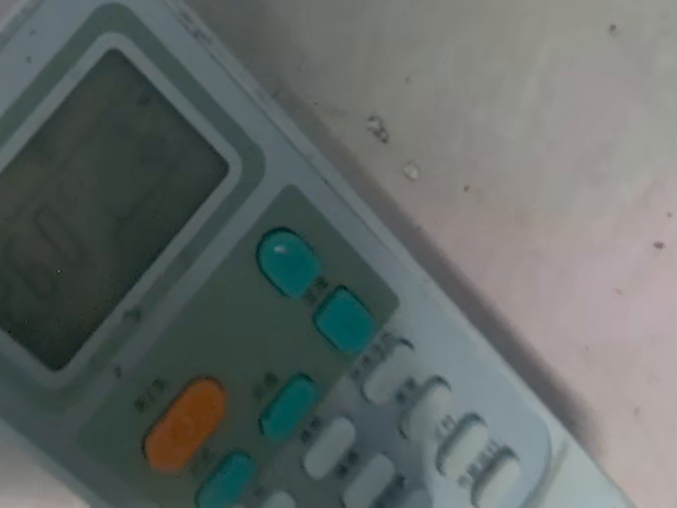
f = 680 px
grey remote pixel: (x=178, y=302)
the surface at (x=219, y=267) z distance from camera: 96 millimeters
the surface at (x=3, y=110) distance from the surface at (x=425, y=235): 74 millimeters
